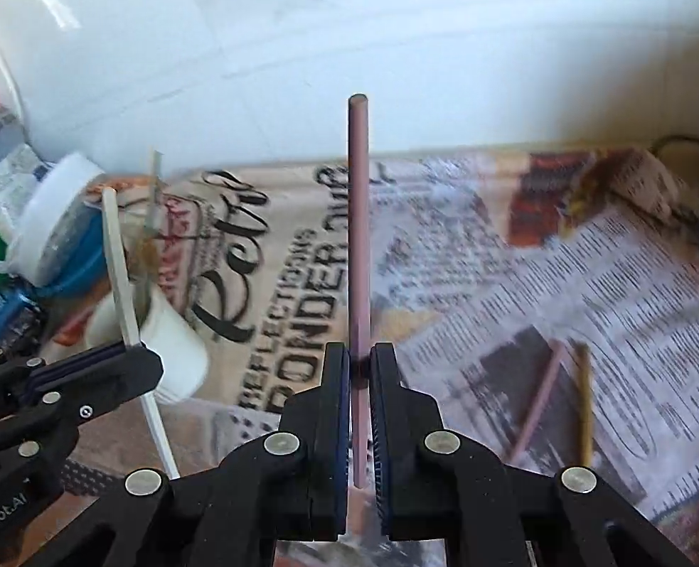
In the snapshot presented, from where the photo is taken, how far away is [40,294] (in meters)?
0.473

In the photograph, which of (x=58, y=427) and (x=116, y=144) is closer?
(x=58, y=427)

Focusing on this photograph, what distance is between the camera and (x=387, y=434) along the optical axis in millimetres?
85

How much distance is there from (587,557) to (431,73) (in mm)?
395

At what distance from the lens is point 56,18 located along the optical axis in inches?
14.03

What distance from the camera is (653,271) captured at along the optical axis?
1.051 feet

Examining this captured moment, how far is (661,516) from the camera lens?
210mm

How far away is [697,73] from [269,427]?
0.504 metres

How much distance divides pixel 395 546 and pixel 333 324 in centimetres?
20.0

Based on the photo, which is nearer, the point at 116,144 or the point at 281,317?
the point at 281,317

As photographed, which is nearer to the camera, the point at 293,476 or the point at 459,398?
the point at 293,476

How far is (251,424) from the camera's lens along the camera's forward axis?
0.352 metres

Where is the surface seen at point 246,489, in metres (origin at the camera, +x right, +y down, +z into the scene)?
(-0.017, 0.035, 0.066)

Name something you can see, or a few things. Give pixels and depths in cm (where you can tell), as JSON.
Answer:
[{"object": "pink chopstick", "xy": [361, 221], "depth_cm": 13.1}, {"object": "white lid", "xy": [58, 214], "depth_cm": 41.9}, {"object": "white chopstick", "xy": [123, 278]}]

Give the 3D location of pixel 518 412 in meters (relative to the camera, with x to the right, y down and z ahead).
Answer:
(0.121, 0.095, 0.294)

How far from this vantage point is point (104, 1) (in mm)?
339

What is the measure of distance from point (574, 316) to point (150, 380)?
310 millimetres

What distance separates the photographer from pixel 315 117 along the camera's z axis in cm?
43.2
